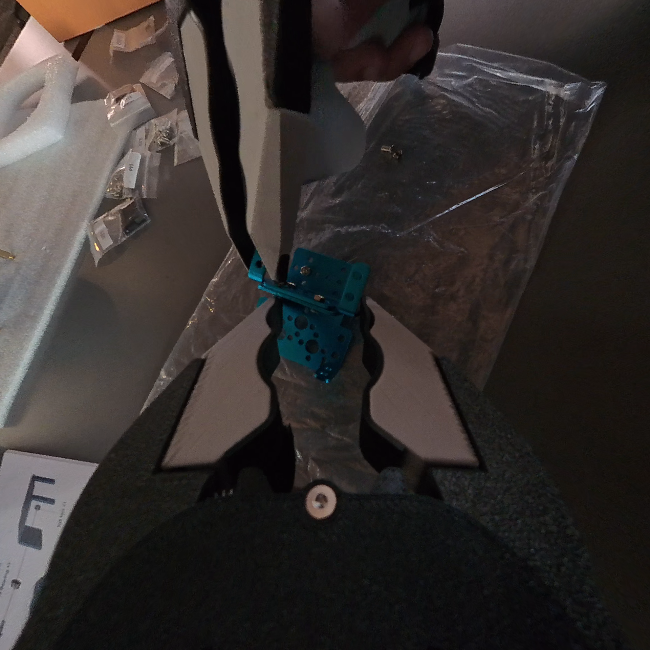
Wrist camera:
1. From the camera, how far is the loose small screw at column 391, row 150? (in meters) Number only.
0.173
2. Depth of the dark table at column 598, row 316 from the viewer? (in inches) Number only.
4.9
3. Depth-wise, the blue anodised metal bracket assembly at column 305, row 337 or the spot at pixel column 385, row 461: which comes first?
spot at pixel column 385, row 461
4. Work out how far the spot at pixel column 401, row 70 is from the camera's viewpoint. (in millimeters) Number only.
137
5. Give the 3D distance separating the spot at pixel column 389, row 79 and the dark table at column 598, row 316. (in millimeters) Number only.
153
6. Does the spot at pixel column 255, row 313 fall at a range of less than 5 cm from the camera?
No.
